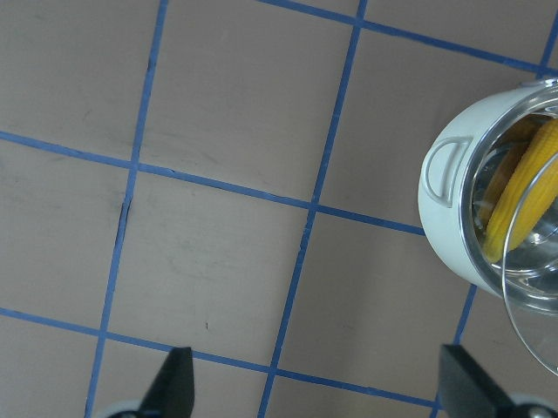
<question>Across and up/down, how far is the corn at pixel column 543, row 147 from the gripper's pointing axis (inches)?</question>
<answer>10.9 inches to the right, 3.8 inches up</answer>
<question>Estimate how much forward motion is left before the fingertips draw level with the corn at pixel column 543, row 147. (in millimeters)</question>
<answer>293 millimeters</answer>
